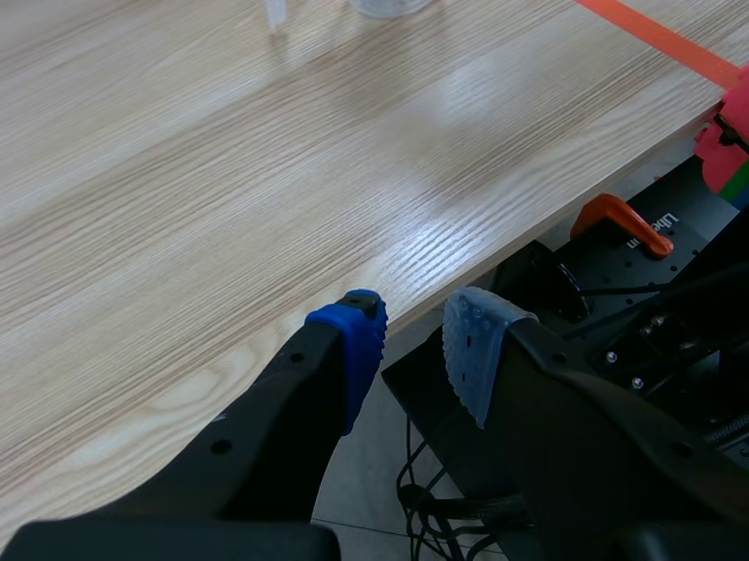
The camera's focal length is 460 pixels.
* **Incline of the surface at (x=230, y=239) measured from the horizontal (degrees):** 0
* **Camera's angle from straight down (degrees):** 29
